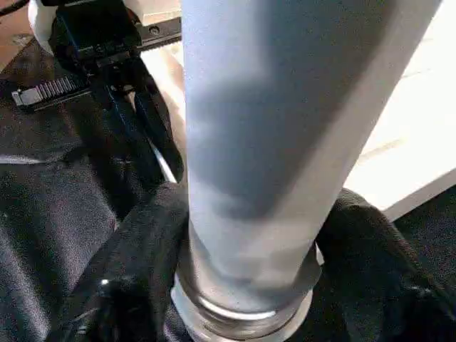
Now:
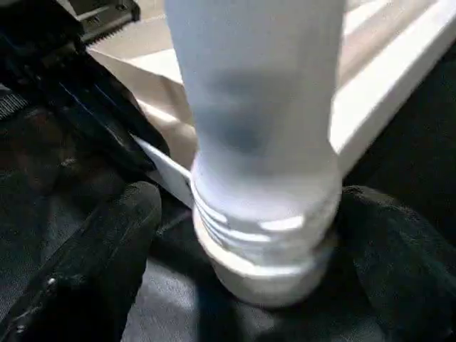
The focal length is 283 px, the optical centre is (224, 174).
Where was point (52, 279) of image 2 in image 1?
on the gripper
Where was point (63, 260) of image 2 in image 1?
on the gripper
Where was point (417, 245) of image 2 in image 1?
on the gripper
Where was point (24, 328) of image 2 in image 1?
on the gripper
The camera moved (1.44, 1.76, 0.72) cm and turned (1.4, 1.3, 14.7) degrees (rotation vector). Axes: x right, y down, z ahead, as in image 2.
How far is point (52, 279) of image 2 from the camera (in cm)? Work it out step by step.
Same point in image 1: it moves with the camera, so can't triangulate
Estimated depth ≈ 5.7 cm
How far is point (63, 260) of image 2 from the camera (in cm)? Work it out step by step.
Same point in image 1: it moves with the camera, so can't triangulate
Estimated depth ≈ 6.2 cm
